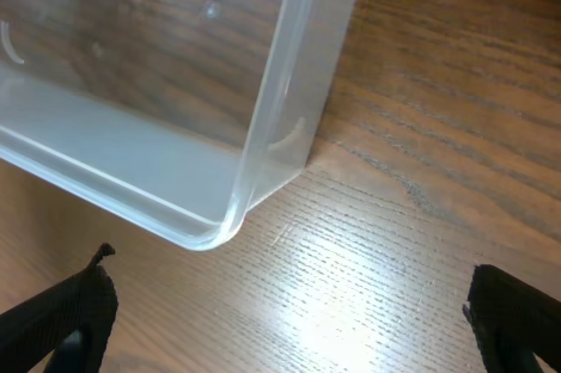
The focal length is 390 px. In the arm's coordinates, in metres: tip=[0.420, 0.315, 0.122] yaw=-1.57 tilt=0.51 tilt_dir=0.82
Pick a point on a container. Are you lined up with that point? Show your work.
Container: at (122, 61)
Where the gripper would land: (378, 199)
Offset right in the image ≈ -0.180 m
Offset up in the image ≈ 0.085 m
Image right, in the arm's axes = (cos(yaw), sin(yaw)) = (cos(-1.57), sin(-1.57)) = (0.001, -1.000)
Image up, in the arm's axes = (-sin(yaw), cos(yaw)) = (1.000, 0.001)
Move = offset right × image right + offset up × image up = -0.180 × (0.001, -1.000) + 0.085 × (1.000, 0.001) = (0.085, 0.180) m
Goal = tip + move = (0.420, 0.315) + (0.085, 0.180) = (0.505, 0.495) m
Distance to move = √(0.085² + 0.180²) = 0.199 m
Lined up (within 0.02 m)? 0.199 ≥ 0.02, so no
